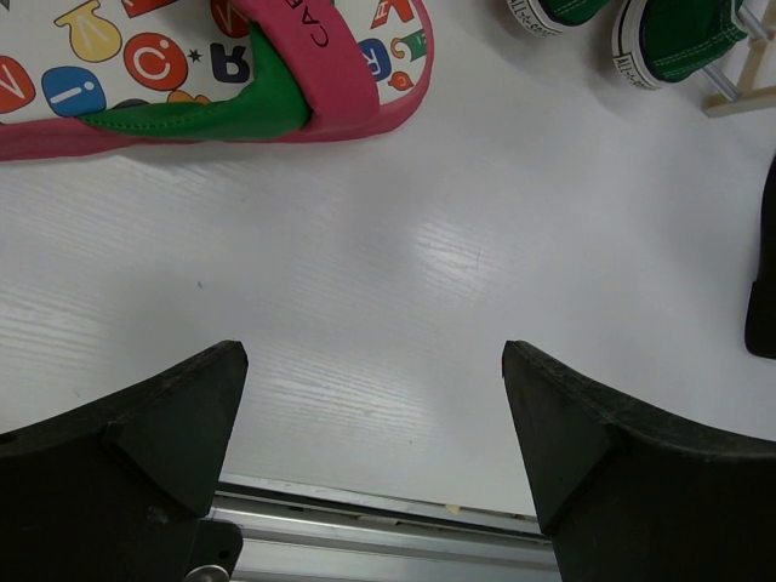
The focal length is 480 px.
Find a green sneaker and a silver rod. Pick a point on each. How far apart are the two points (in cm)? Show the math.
Green sneaker: at (663, 39), depth: about 29.8 cm
Silver rod: at (725, 87), depth: about 39.1 cm
Offset in the image plane: about 10.6 cm
Depth offset = 39.1 - 29.8 = 9.3 cm
Total distance = sqrt(offset in the image plane^2 + depth offset^2) = sqrt(10.6^2 + 9.3^2) = 14.1 cm
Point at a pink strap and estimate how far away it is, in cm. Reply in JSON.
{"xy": [308, 30], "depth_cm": 19.4}
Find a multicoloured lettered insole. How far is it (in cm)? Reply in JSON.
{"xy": [76, 57], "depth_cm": 19.9}
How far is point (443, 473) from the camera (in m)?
0.364
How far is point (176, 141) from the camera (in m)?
0.244
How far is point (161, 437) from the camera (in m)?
0.096
